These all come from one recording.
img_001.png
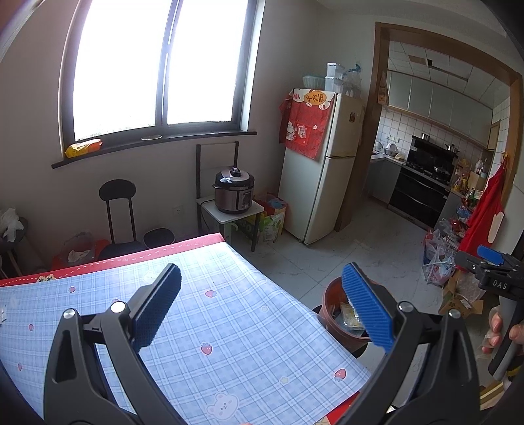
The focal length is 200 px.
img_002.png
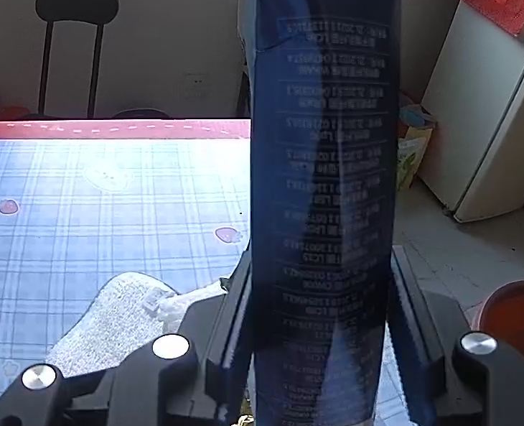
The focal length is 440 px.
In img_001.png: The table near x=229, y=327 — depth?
40 centimeters or so.
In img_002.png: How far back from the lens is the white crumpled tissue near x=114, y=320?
It's 37 centimeters away.
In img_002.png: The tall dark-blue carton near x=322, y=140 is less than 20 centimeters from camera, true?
Yes
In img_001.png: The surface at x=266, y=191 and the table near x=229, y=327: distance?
170 centimeters
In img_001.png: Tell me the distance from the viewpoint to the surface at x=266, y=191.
204 centimeters from the camera.
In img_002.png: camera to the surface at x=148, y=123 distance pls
63 centimeters from the camera.
